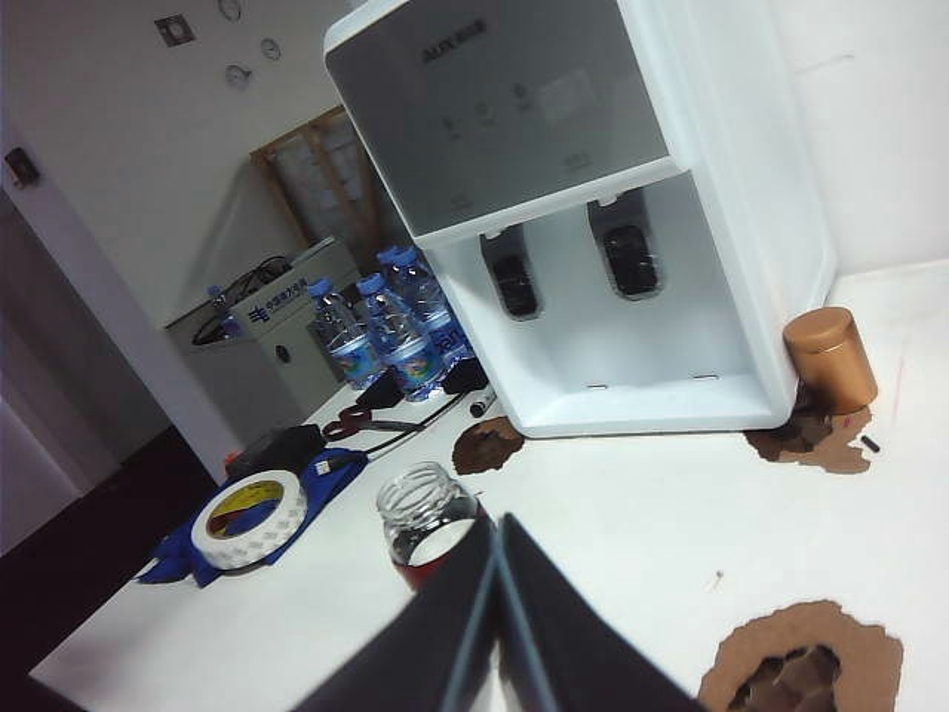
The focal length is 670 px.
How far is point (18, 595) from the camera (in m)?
3.005
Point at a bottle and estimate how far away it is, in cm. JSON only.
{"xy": [404, 347], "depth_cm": 80.9}
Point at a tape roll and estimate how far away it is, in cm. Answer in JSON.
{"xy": [229, 552], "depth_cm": 64.7}
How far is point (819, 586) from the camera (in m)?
0.368
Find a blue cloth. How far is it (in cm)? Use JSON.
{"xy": [180, 559], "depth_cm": 72.8}
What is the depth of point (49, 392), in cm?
375.5
